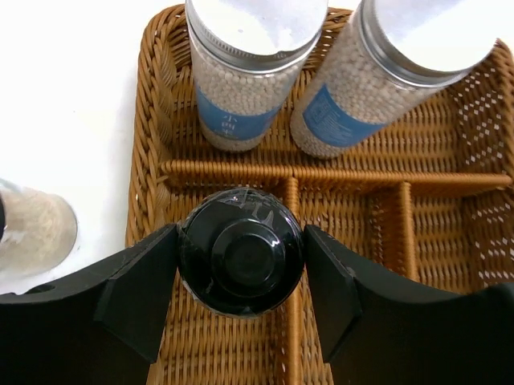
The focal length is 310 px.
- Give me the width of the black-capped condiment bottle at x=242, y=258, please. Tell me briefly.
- 0.052m, roughly.
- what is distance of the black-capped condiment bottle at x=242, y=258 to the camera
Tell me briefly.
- I'd estimate 0.118m.
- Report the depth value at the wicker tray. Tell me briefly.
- The wicker tray sits about 0.277m away.
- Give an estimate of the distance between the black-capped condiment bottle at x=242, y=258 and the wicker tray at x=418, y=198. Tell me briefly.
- I get 0.222m.
